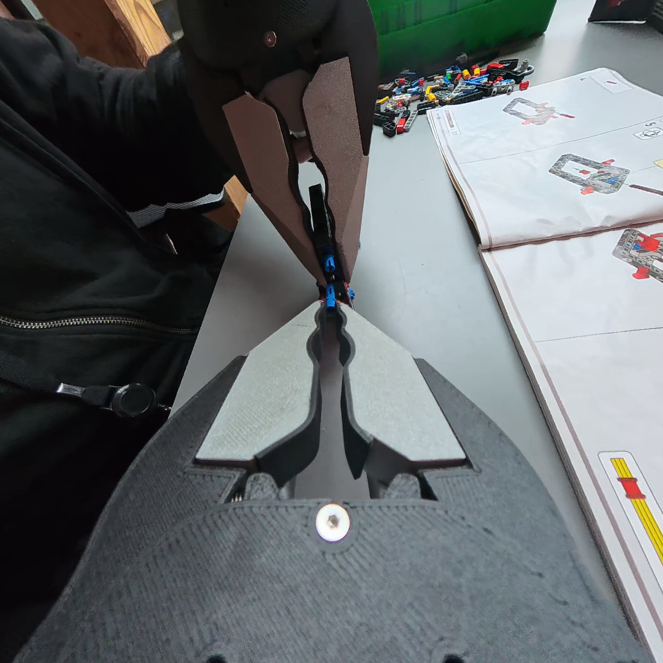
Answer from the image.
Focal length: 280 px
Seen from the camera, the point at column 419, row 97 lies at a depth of 38.5 centimetres.
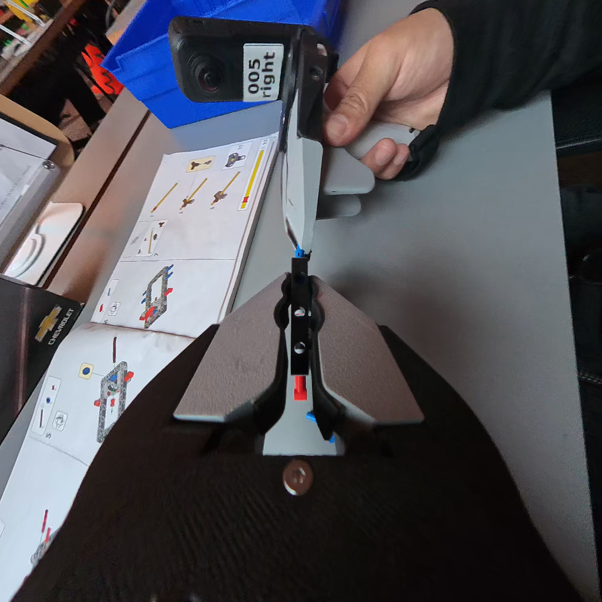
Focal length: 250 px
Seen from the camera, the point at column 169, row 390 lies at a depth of 7.1 centimetres.
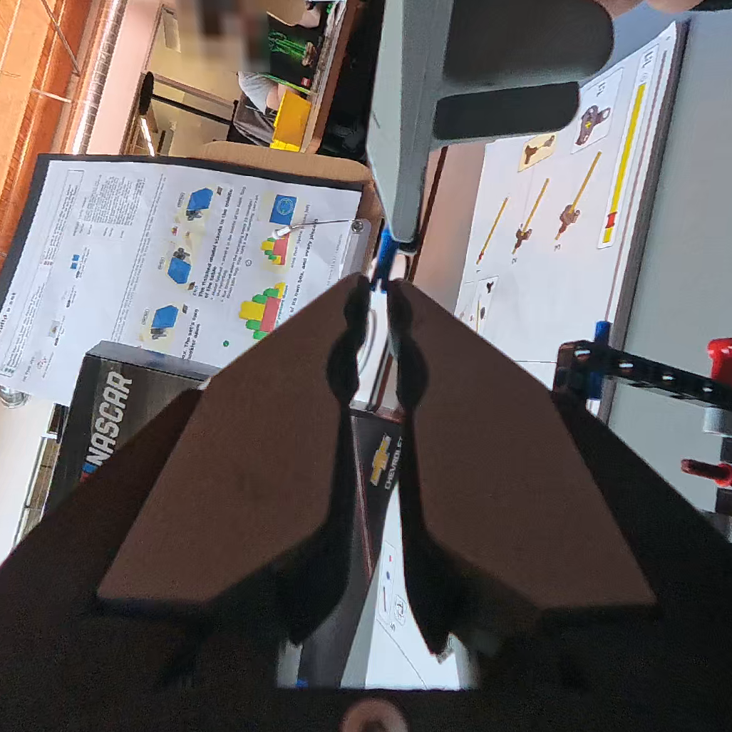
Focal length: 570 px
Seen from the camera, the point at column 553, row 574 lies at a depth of 6.8 centimetres.
